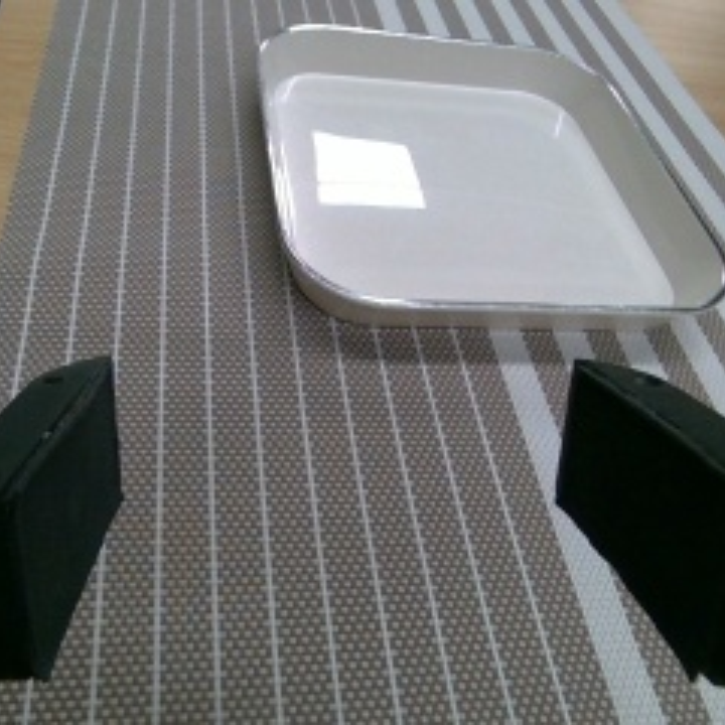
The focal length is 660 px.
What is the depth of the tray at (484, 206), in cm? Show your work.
Physical size ≈ 15.1 cm
Opposite edges: (274, 175), (678, 182)
Apparent size = √((678 − 274)² + (182 − 175)²) = 404 px
Depth = focal length × physical size ÷ apparent size = 660 × 15.1 ÷ 404 = 24.7 cm
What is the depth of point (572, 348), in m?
0.209
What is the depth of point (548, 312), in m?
0.198
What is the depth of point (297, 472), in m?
0.169
